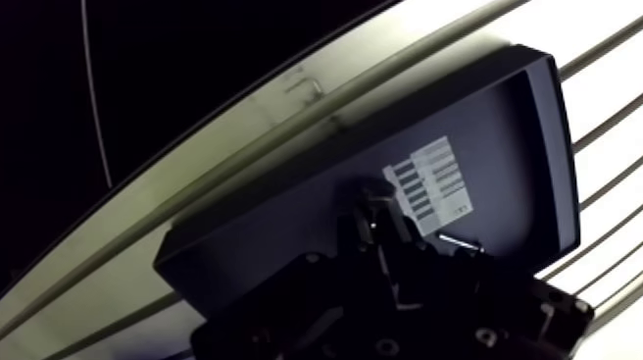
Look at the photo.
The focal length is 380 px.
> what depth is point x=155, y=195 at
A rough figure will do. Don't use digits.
One hundred eighty-three millimetres
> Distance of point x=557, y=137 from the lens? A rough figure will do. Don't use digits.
One hundred fifty-five millimetres
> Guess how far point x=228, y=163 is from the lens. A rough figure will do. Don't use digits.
One hundred eighty-three millimetres
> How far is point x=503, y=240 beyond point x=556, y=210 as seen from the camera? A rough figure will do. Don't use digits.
Thirty-two millimetres
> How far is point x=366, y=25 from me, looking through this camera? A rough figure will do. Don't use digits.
One hundred fifty-four millimetres
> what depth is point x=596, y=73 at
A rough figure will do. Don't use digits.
One hundred seventy-one millimetres
